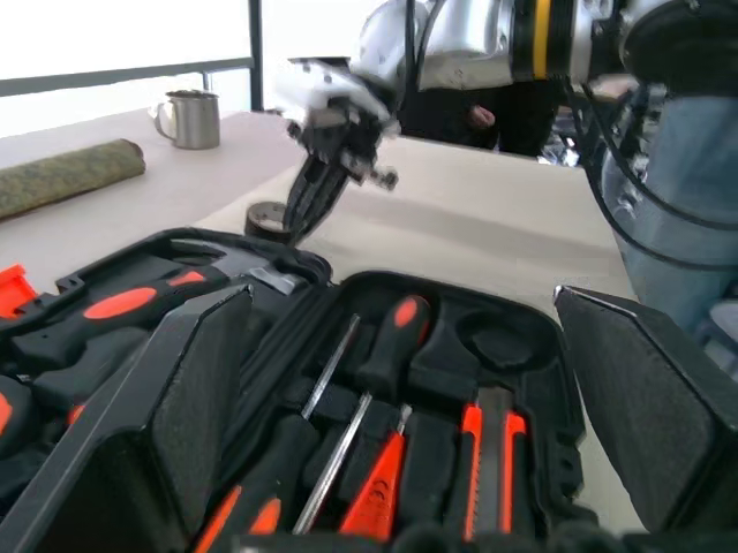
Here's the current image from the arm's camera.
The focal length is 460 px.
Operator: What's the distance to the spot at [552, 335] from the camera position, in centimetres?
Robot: around 27.0cm
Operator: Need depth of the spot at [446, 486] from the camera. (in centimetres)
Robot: around 18.3cm
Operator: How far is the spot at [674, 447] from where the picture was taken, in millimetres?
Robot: around 63mm
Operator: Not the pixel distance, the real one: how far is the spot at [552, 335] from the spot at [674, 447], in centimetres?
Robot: around 21.7cm
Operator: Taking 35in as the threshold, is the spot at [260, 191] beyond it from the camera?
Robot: no
